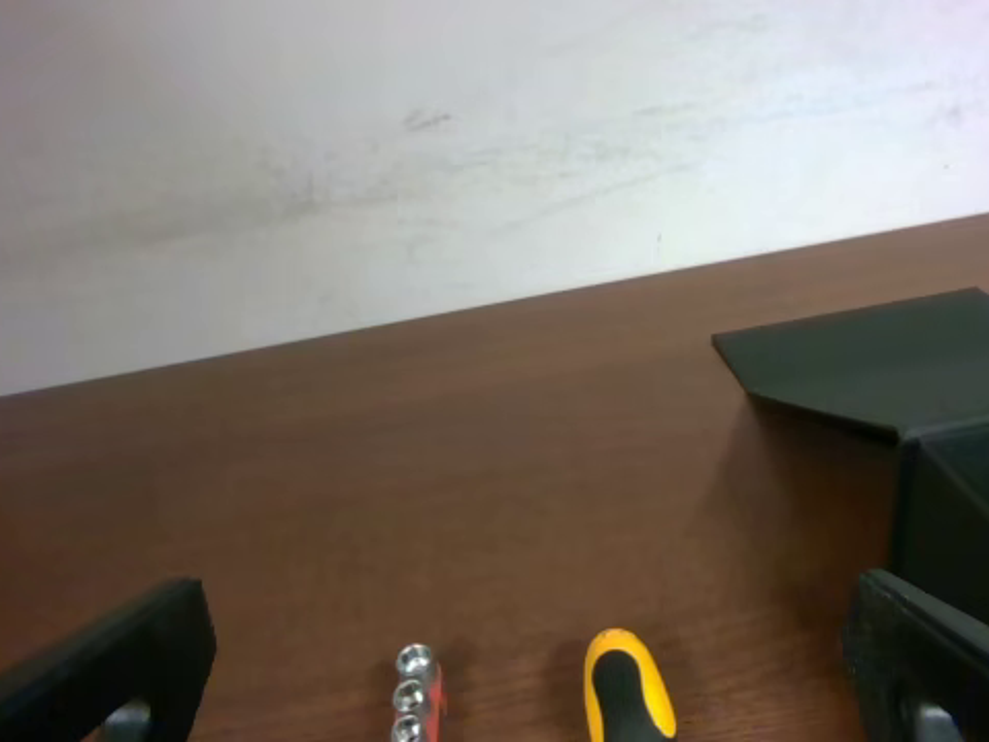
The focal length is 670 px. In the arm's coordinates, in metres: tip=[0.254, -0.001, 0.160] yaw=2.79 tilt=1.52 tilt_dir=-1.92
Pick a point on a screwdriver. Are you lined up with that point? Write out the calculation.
Screwdriver: at (627, 703)
Going straight down, the gripper lands: below the image
Offset right in the image ≈ 0.011 m
Offset up in the image ≈ 0.080 m
Image right, in the arm's axes = (cos(yaw), sin(yaw)) = (cos(2.79), sin(2.79)) = (-0.939, 0.344)
Image up, in the arm's axes = (-sin(yaw), cos(yaw)) = (-0.344, -0.939)
Move = offset right × image right + offset up × image up = 0.011 × (-0.939, 0.344) + 0.080 × (-0.344, -0.939) = (-0.038, -0.071) m
Target = tip + move = (0.254, -0.001) + (-0.038, -0.071) = (0.216, -0.072) m
Length of the move = √((-0.038)² + (-0.071)²) = 0.081 m
Lined up (within 0.02 m)? 0.081 ≥ 0.02, so no
